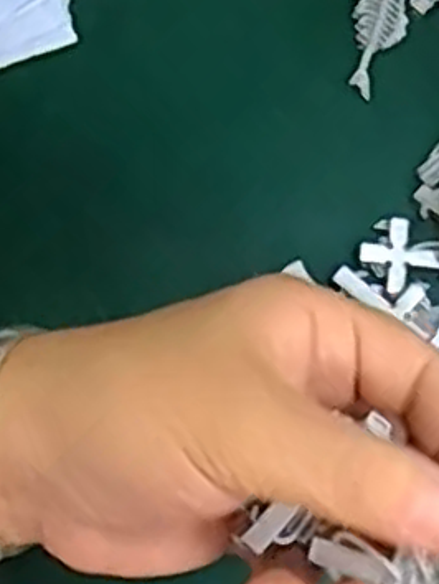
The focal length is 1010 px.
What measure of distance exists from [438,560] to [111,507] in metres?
0.074

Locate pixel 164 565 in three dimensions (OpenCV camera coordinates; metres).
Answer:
(-0.014, 0.069, 0.254)

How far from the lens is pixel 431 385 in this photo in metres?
0.238

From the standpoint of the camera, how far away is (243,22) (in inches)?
13.70

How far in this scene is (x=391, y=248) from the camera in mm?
324

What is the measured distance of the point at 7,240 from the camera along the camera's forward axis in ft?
1.068

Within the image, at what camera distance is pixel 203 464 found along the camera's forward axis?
0.212 meters

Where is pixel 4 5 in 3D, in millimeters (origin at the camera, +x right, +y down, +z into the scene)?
(-72, -96, 347)

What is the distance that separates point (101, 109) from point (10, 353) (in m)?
0.127

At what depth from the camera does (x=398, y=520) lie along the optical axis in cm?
20.7

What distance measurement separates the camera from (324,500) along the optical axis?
0.682 ft

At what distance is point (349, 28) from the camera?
1.127ft

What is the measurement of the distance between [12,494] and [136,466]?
1.43 inches

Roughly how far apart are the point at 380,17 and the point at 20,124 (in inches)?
4.94

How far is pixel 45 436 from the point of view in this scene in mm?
226

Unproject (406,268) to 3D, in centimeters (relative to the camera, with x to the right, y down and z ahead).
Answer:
(6.0, -0.8, 32.3)
